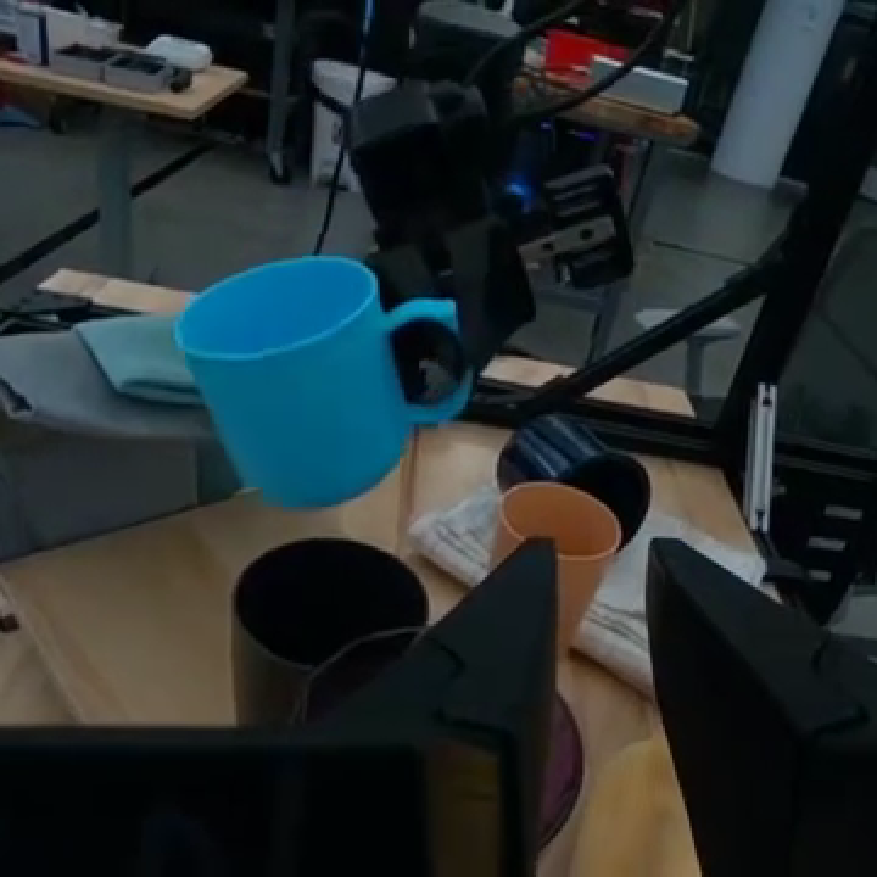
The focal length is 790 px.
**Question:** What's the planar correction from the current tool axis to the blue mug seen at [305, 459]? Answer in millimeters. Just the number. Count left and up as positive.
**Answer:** (113, -66)

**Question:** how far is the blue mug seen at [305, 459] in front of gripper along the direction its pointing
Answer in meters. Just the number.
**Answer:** 0.221

